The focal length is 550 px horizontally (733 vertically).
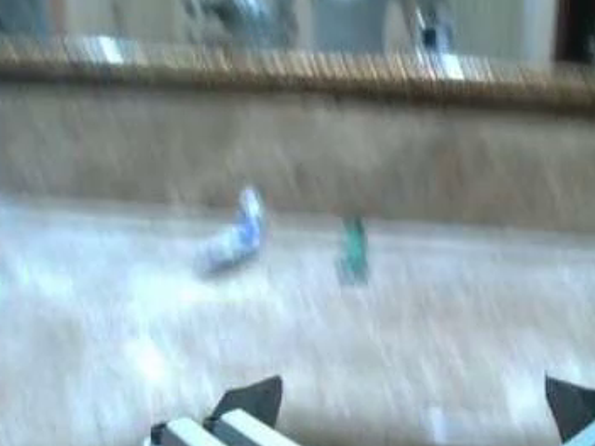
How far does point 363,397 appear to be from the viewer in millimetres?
446

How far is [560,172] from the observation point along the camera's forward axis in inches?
27.70

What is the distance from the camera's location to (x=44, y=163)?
2.857 feet

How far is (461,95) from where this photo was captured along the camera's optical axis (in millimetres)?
709

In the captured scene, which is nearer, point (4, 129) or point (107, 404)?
point (107, 404)

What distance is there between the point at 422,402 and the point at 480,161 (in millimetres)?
369

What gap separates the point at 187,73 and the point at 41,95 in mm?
224

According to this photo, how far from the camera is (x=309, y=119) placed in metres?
0.772

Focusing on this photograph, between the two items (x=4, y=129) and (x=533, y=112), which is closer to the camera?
(x=533, y=112)

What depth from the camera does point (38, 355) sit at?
525 millimetres

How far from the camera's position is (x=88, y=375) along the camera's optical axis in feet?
1.621

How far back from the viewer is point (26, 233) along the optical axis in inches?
31.02

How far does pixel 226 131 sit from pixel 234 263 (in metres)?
0.177

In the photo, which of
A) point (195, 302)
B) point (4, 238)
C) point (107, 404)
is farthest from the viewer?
point (4, 238)

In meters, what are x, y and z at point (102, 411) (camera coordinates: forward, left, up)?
(0.451, 0.146, -0.108)

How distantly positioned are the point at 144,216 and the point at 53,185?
0.144 metres

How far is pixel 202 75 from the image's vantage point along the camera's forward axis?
78.1 centimetres

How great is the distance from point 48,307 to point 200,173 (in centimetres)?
27.3

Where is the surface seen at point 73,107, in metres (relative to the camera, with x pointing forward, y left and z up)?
(0.845, 0.313, 0.124)

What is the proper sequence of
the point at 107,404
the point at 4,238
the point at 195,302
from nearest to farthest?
the point at 107,404, the point at 195,302, the point at 4,238

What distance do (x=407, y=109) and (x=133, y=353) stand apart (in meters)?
0.417

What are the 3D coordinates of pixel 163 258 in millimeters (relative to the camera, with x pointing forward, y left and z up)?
(704, 158, -32)

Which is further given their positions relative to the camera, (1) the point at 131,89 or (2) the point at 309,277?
(1) the point at 131,89
